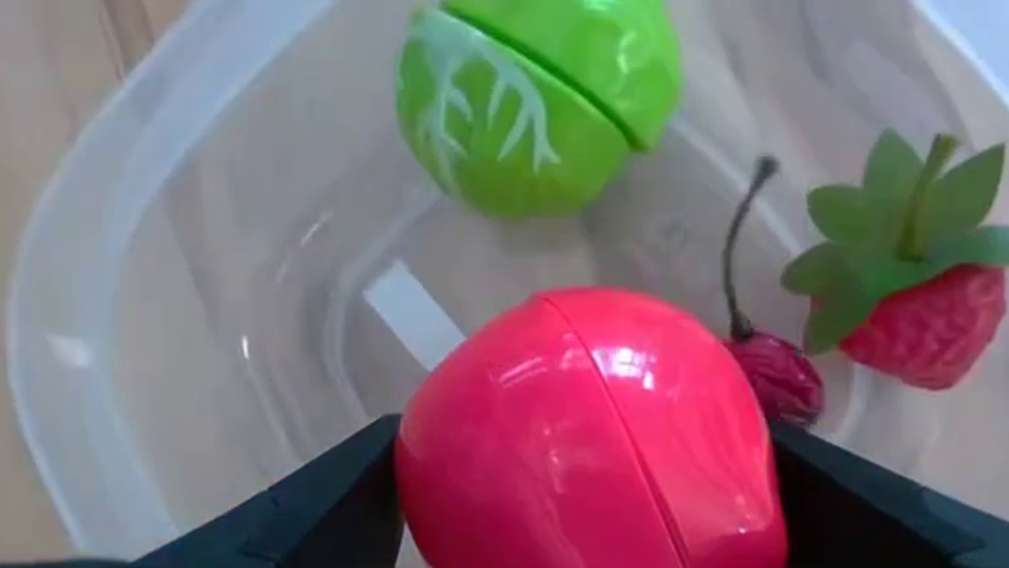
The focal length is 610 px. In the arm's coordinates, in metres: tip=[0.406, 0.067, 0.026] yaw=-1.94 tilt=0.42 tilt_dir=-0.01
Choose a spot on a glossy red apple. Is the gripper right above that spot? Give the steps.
Glossy red apple: at (591, 475)
Where the gripper would land: (584, 440)
Error right in the image ≈ 0.003 m
Error up in the image ≈ 0.001 m
Image right, in the arm's axes = (cos(yaw), sin(yaw)) = (cos(-1.94), sin(-1.94)) = (-0.361, -0.933)
Image up, in the arm's axes = (-sin(yaw), cos(yaw)) = (0.933, -0.361)
Move = error right · image right + error up · image up = 0.003 · (-0.361, -0.933) + 0.001 · (0.933, -0.361) = (0.000, -0.003) m
Target = tip + move = (0.406, 0.067) + (0.000, -0.003) = (0.406, 0.064) m
Length of the move = √(0.000² + (-0.003)²) = 0.003 m
Lined up (within 0.02 m)? 0.003 < 0.02, so yes
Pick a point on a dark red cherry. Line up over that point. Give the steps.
Dark red cherry: at (777, 375)
Where the gripper would land: (584, 440)
Error right in the image ≈ 0.036 m
Error up in the image ≈ 0.012 m
Image right, in the arm's axes = (cos(yaw), sin(yaw)) = (cos(-1.94), sin(-1.94)) = (-0.361, -0.933)
Image up, in the arm's axes = (-sin(yaw), cos(yaw)) = (0.933, -0.361)
Move = error right · image right + error up · image up = 0.036 · (-0.361, -0.933) + 0.012 · (0.933, -0.361) = (-0.002, -0.038) m
Target = tip + move = (0.406, 0.067) + (-0.002, -0.038) = (0.404, 0.029) m
Length of the move = √((-0.002)² + (-0.038)²) = 0.038 m
Lined up before the move (within 0.02 m)? 0.038 ≥ 0.02, so no
